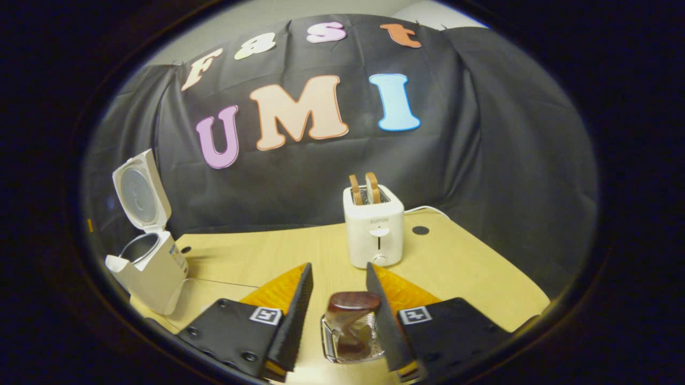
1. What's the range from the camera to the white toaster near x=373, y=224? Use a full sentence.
The white toaster near x=373, y=224 has a depth from the camera of 329 mm.
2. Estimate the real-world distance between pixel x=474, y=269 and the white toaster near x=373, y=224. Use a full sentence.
The real-world distance between pixel x=474, y=269 and the white toaster near x=373, y=224 is approximately 292 mm.
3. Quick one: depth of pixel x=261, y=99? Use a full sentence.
In camera coordinates, pixel x=261, y=99 has a depth of 542 mm.
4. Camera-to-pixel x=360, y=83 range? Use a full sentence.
The distance between the lens and pixel x=360, y=83 is 572 mm.
